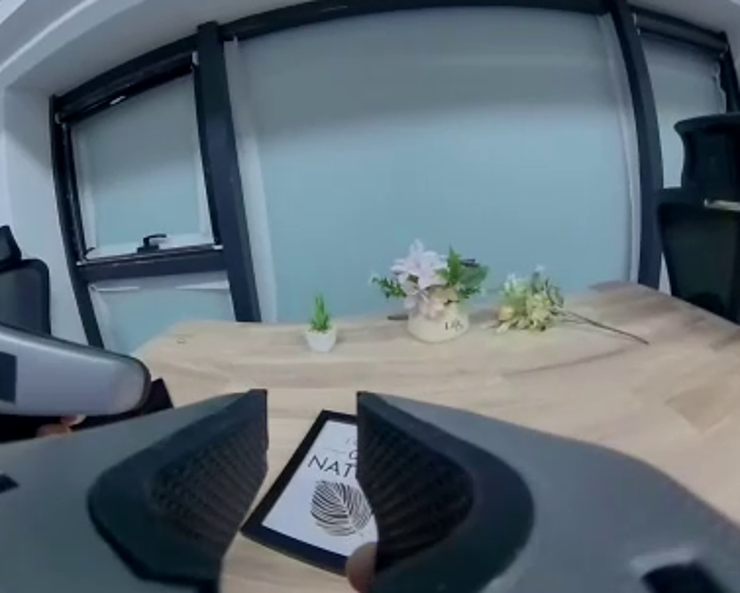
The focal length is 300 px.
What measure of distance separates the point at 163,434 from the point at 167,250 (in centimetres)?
123.0

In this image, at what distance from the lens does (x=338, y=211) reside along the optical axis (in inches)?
40.72

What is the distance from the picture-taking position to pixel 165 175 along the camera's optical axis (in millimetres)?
945

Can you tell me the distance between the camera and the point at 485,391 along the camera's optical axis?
1.492ft

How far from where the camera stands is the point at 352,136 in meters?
0.951

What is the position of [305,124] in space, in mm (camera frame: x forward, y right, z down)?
(928, -215, -615)

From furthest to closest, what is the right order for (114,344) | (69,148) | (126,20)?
(114,344), (69,148), (126,20)

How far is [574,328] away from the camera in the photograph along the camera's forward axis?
0.593 meters

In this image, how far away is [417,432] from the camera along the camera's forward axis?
0.091 m

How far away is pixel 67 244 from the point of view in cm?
92.8

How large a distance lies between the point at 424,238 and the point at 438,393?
71.2cm

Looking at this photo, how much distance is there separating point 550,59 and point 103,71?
6.111ft

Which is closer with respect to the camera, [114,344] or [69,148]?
[69,148]

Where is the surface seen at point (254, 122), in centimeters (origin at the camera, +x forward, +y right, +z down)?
(91.3, -41.2, -64.2)

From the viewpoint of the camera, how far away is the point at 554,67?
879 millimetres

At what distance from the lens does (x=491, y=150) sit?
979 millimetres

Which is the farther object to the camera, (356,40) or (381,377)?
(356,40)

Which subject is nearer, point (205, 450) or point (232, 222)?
point (205, 450)

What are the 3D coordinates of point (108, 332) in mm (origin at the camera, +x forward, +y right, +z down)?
(1152, -1302, 238)

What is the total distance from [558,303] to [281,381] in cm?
58.5

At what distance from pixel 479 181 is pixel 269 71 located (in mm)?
876

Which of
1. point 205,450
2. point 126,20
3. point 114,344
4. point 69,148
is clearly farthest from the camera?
point 114,344

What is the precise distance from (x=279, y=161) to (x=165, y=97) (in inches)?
22.50
